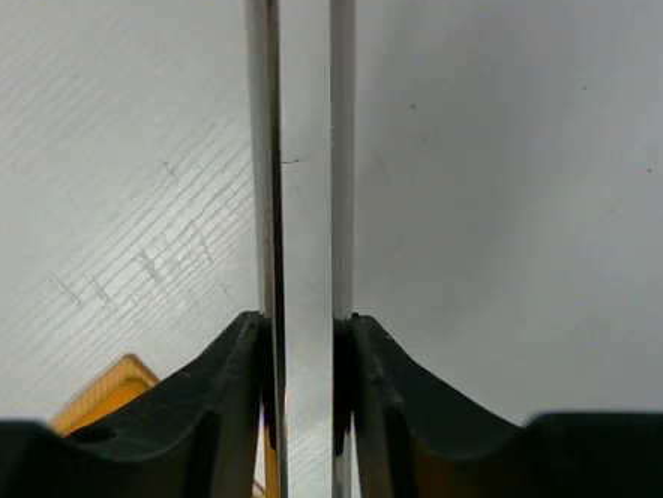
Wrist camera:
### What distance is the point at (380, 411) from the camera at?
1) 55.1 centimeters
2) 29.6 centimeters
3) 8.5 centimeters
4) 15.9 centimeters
3

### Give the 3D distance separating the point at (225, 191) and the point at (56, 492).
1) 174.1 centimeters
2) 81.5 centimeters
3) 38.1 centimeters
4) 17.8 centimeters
4

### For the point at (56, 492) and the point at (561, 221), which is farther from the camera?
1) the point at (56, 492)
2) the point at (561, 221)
2

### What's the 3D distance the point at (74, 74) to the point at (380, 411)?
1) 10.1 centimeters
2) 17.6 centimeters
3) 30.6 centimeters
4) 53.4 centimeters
2

